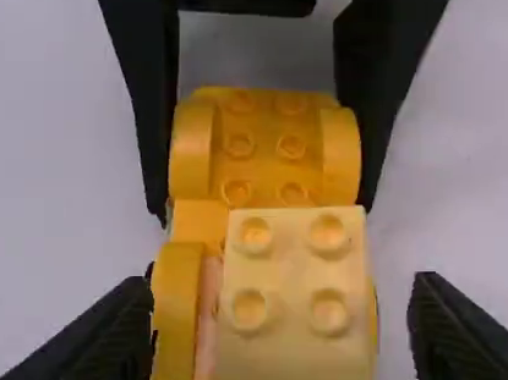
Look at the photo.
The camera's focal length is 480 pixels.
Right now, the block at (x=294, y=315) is 1.1 cm from the gripper tips.
